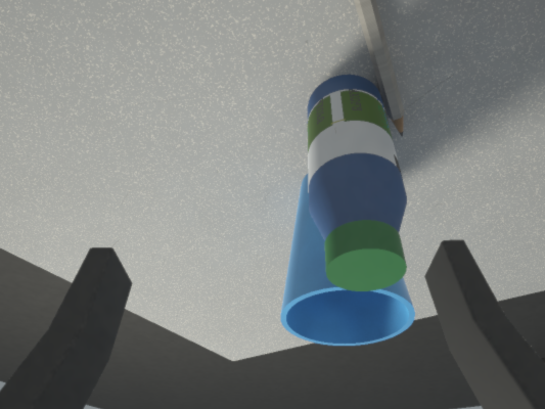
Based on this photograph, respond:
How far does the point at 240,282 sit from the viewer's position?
1.191ft

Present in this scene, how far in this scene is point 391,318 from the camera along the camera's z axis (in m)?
0.208

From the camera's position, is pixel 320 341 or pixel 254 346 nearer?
pixel 320 341

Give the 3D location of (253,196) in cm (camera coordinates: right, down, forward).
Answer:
(-1.4, -0.6, 27.1)

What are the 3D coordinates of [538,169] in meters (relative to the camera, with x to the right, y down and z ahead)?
(0.174, -0.023, 0.236)

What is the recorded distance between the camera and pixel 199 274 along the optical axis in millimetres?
355

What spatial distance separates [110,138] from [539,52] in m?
0.245

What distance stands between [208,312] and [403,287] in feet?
0.922

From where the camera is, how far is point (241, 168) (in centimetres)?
25.1

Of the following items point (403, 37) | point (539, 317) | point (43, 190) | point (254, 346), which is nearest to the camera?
point (403, 37)

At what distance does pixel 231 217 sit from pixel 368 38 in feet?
0.541

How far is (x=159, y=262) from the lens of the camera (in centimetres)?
34.3

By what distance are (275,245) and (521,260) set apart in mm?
213

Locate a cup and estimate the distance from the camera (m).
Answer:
(335,307), 0.230 m

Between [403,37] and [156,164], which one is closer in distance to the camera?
[403,37]

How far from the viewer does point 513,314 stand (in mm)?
2240

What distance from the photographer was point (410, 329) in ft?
8.100

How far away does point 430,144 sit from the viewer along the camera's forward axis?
227mm

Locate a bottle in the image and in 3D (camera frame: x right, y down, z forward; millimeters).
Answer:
(355,184), at (32, -8, 144)
